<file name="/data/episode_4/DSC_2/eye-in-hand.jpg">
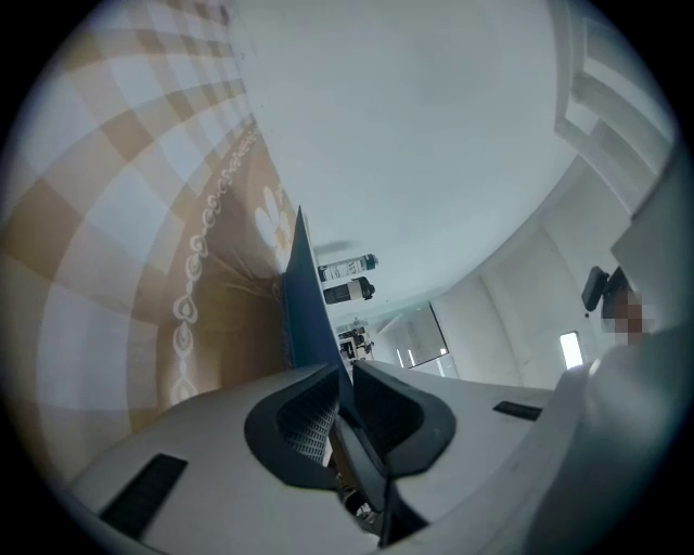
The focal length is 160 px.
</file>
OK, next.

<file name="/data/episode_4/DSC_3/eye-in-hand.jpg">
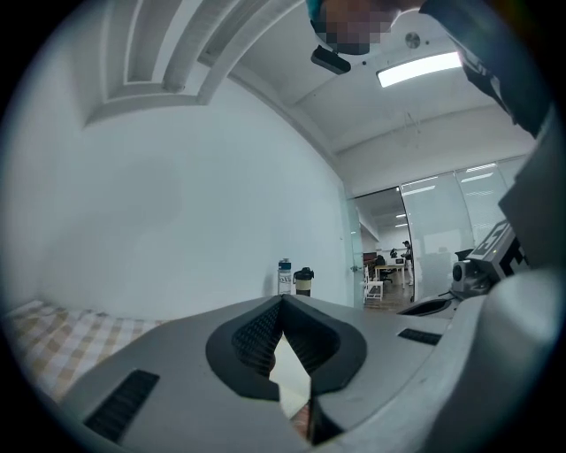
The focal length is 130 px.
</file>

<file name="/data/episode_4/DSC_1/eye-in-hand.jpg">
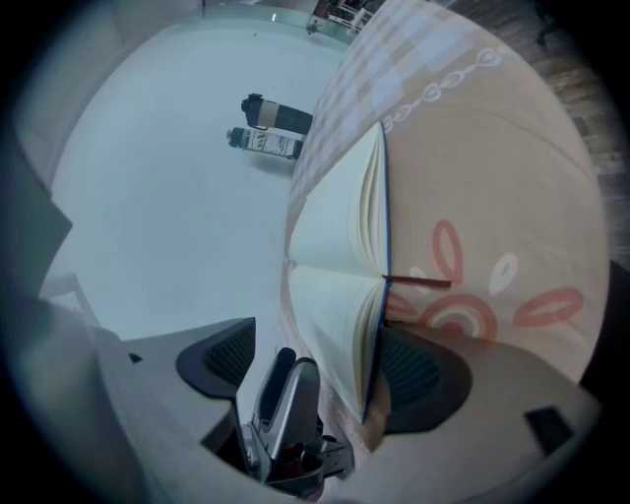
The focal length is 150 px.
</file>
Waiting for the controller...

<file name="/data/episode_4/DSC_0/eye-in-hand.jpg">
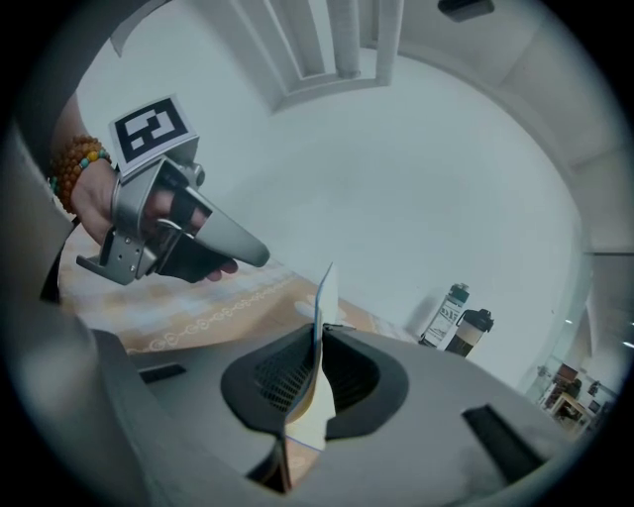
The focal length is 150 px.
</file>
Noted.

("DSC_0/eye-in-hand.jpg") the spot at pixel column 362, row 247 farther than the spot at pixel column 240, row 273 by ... 0.20 meters
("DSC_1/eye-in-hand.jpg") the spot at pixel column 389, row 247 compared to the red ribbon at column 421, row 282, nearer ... The red ribbon at column 421, row 282
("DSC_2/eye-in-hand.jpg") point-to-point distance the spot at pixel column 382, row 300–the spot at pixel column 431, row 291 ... 0.92 meters
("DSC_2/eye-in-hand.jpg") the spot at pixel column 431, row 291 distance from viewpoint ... 2.24 meters
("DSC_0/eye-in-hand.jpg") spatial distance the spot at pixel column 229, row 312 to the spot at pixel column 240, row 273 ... 0.16 meters
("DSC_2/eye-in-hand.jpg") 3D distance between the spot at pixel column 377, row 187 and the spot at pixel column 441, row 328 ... 3.01 meters
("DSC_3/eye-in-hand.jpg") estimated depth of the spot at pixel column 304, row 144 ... 1.51 meters
